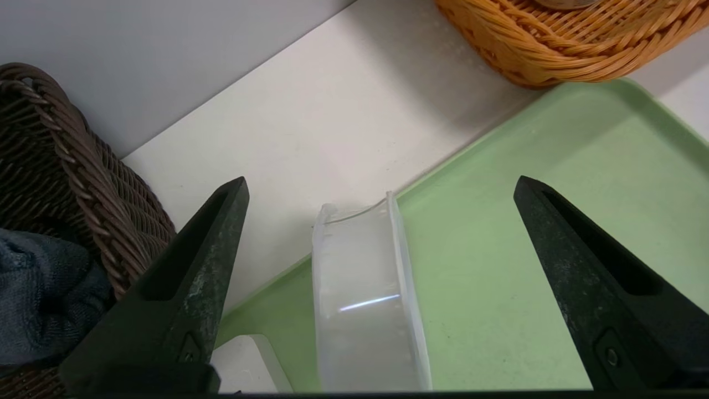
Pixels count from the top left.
Which one's nearer, point <565, 112> or the dark brown basket @ <83, 182>? dark brown basket @ <83, 182>
Between point <368, 77> and the dark brown basket @ <83, 182>, how far is it (millimetres)? Leave out the unit. 202
Where along the depth axis is point <54, 20>, counting from the camera (millimetres)? Leave out the unit. 199
Is point <368, 77> farther from the camera than point <45, 87>, or is it the other way around? point <368, 77>
Need depth of point <271, 158> from the camera. (in millimetres) Leave out the unit. 280
